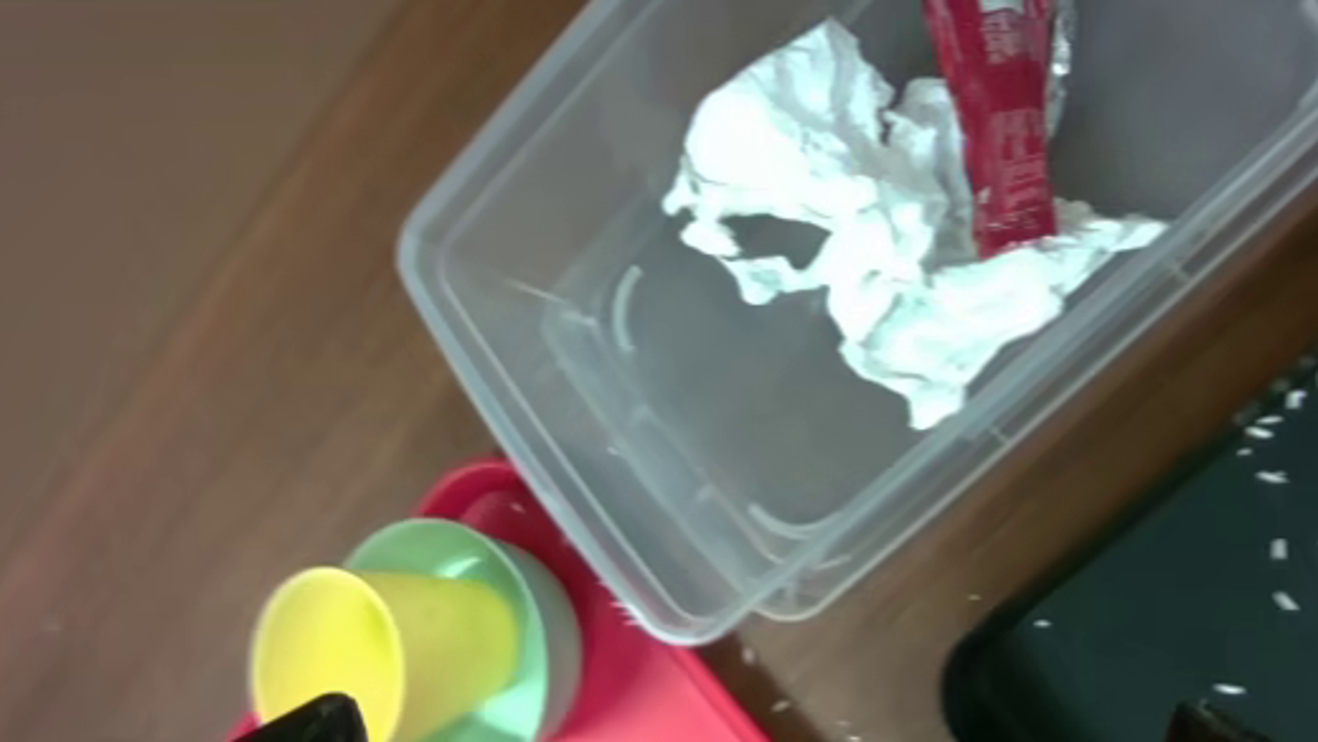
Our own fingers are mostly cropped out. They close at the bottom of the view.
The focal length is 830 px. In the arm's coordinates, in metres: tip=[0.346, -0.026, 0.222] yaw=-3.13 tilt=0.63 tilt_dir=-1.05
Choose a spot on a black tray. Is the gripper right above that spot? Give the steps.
Black tray: at (1065, 692)
Spot straight below the gripper: (968, 593)
Offset right in the picture ≈ 0.034 m
Offset up in the picture ≈ -0.034 m
Picture right, in the arm's axes = (cos(yaw), sin(yaw)) = (cos(-3.13), sin(-3.13)) = (-1.000, -0.012)
Picture up, in the arm's axes = (-sin(yaw), cos(yaw)) = (0.012, -1.000)
Move = offset right × picture right + offset up × picture up = 0.034 × (-1.000, -0.012) + (-0.034) × (0.012, -1.000) = (-0.034, 0.034) m
Target = tip + move = (0.346, -0.026) + (-0.034, 0.034) = (0.312, 0.008) m
Distance to move = √((-0.034)² + 0.034²) = 0.048 m
Lined up (within 0.02 m)? 0.048 ≥ 0.02, so no
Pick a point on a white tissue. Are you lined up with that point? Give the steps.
White tissue: at (806, 156)
Spot straight below the gripper: (968, 593)
Offset right in the picture ≈ -0.045 m
Offset up in the picture ≈ 0.152 m
Picture right, in the arm's axes = (cos(yaw), sin(yaw)) = (cos(-3.13), sin(-3.13)) = (-1.000, -0.012)
Picture up, in the arm's axes = (-sin(yaw), cos(yaw)) = (0.012, -1.000)
Move = offset right × picture right + offset up × picture up = -0.045 × (-1.000, -0.012) + 0.152 × (0.012, -1.000) = (0.047, -0.151) m
Target = tip + move = (0.346, -0.026) + (0.047, -0.151) = (0.393, -0.177) m
Distance to move = √(0.047² + (-0.151)²) = 0.158 m
Lined up (within 0.02 m)? 0.158 ≥ 0.02, so no
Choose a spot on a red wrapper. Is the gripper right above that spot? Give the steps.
Red wrapper: at (999, 85)
Spot straight below the gripper: (968, 593)
Offset right in the picture ≈ 0.018 m
Offset up in the picture ≈ 0.180 m
Picture right, in the arm's axes = (cos(yaw), sin(yaw)) = (cos(-3.13), sin(-3.13)) = (-1.000, -0.012)
Picture up, in the arm's axes = (-sin(yaw), cos(yaw)) = (0.012, -1.000)
Move = offset right × picture right + offset up × picture up = 0.018 × (-1.000, -0.012) + 0.180 × (0.012, -1.000) = (-0.016, -0.180) m
Target = tip + move = (0.346, -0.026) + (-0.016, -0.180) = (0.330, -0.206) m
Distance to move = √((-0.016)² + (-0.180)²) = 0.181 m
Lined up (within 0.02 m)? 0.181 ≥ 0.02, so no
